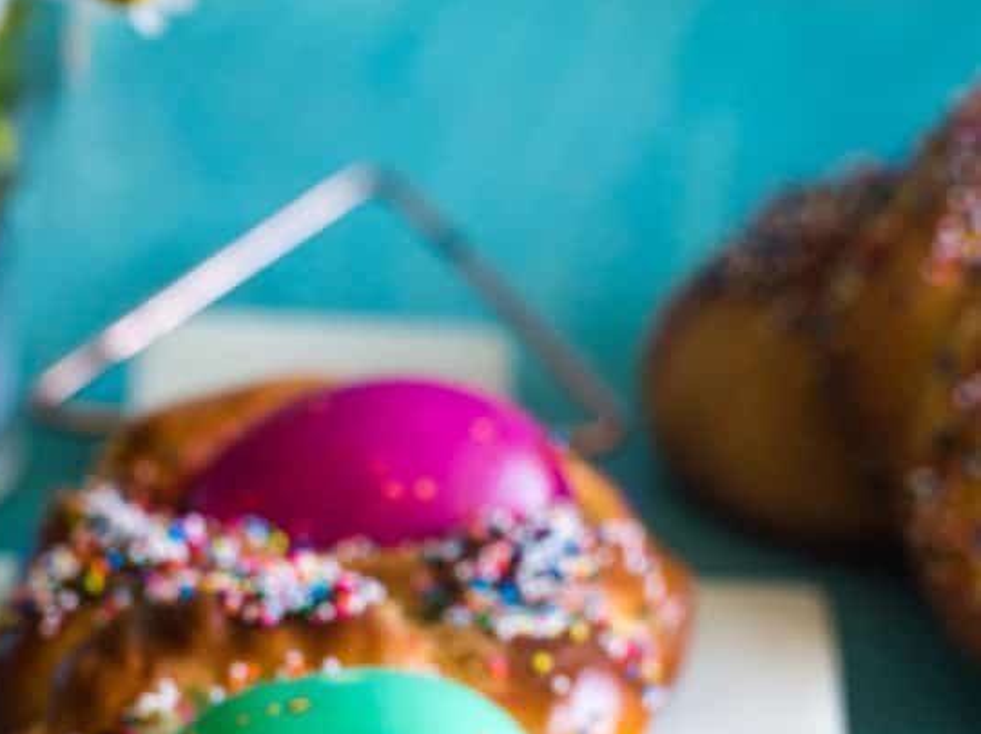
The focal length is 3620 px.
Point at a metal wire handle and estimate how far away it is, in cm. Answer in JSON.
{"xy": [281, 245], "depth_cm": 71.3}
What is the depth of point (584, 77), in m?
0.775
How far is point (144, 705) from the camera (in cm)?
50.1
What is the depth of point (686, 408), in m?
0.642
